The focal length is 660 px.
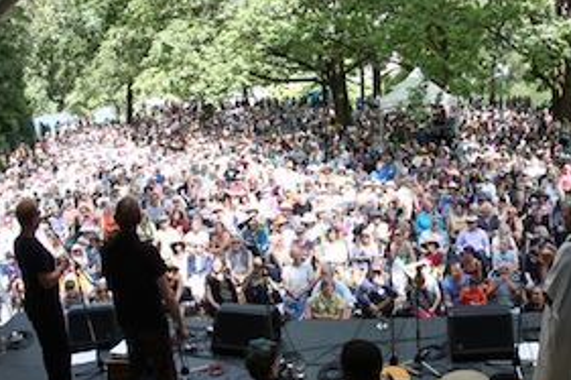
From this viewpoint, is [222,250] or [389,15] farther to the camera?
[389,15]

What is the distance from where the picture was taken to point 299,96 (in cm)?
2859

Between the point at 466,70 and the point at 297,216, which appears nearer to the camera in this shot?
the point at 297,216

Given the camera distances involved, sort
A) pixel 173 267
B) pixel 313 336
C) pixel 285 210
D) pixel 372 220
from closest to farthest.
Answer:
pixel 313 336
pixel 173 267
pixel 372 220
pixel 285 210

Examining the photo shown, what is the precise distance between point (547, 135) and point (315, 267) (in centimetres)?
1245

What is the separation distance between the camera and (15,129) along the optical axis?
24849 millimetres

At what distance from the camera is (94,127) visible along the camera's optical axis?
86.1 feet

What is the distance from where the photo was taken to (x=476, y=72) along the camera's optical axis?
16092 millimetres

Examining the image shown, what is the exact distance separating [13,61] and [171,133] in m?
6.06

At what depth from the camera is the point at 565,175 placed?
12.6 meters

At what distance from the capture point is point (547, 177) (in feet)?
42.4

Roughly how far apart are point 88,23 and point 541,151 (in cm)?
1851

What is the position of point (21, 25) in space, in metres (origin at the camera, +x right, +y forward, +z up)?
(-8.84, 25.46, 5.64)

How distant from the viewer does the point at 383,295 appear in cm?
683

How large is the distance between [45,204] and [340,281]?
840cm

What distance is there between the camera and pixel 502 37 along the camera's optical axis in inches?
648

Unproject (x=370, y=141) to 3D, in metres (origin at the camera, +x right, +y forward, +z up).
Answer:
(2.32, 17.63, 1.30)

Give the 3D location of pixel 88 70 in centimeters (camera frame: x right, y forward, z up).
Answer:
(-709, 2694, 444)

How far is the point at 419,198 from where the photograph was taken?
1153 centimetres

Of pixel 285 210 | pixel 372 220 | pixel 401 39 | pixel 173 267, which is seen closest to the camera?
pixel 173 267

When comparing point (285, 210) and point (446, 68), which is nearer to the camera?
point (285, 210)

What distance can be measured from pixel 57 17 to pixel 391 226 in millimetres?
24121

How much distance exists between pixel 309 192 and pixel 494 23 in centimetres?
728
